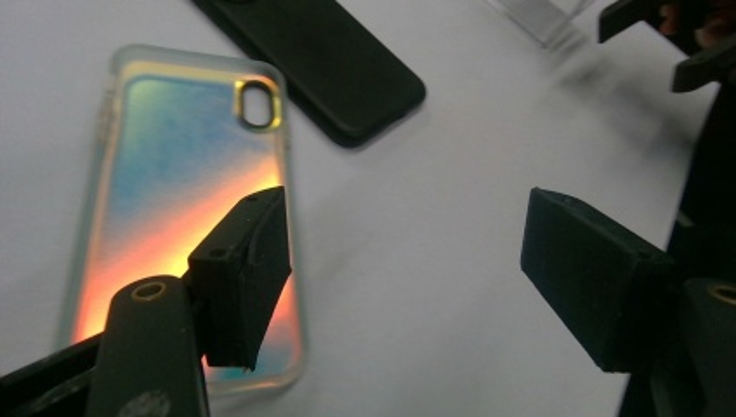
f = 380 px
Which is more close to camera, the surface at 202,157 or the black case at 330,59?
The surface at 202,157, it seems.
Let me know the depth of the surface at 516,178. (in cm)
23.3 centimetres.
Tell me the distance from the camera to the iridescent case at 174,190. (in cm)
The iridescent case at 174,190 sits about 15.2 centimetres away.
At what distance from the camera does the surface at 698,146 appear (cm)?
It's roughly 36.1 centimetres from the lens.
How long would a straight line from the iridescent case at 174,190 to the black case at 330,59 be (cm)?
Around 11.0 centimetres, point to point.
